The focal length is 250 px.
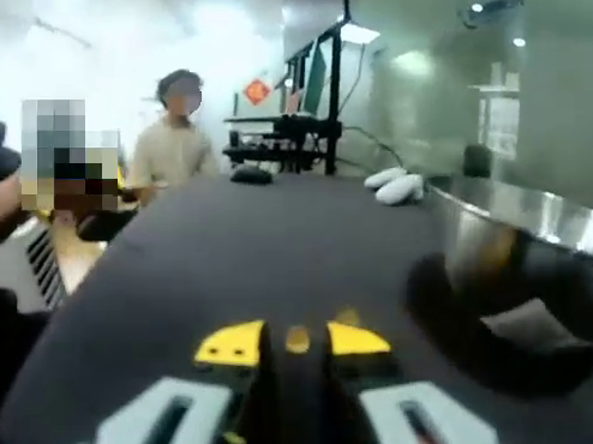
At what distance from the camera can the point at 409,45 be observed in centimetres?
68.8

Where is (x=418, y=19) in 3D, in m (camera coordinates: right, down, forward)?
(0.435, -0.709, 0.598)

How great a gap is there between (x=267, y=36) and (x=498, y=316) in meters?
3.82

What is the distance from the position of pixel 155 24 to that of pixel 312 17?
134.70 inches

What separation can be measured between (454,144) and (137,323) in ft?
2.59

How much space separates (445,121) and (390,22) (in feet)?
1.82

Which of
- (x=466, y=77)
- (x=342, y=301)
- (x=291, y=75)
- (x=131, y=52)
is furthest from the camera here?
(x=131, y=52)

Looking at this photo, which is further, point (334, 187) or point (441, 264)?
point (334, 187)

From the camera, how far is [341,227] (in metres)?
0.32

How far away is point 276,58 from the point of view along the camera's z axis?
3.08 m

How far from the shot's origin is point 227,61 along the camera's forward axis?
2.99 meters

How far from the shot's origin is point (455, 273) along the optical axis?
0.390ft

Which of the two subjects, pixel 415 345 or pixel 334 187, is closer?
pixel 415 345

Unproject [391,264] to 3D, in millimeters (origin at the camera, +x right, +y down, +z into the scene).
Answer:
(91, 41, 228)

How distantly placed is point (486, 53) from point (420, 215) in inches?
19.48

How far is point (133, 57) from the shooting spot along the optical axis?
243.9 centimetres

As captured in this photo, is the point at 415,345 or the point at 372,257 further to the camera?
the point at 372,257

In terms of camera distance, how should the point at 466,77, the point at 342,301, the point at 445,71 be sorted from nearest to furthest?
the point at 342,301
the point at 466,77
the point at 445,71

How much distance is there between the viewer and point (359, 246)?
0.26 m

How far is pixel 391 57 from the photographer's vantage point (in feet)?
2.69

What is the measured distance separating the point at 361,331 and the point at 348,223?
9.40 inches

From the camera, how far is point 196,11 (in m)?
2.31

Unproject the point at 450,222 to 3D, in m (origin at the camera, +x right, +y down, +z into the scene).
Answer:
(0.081, 0.001, 0.115)
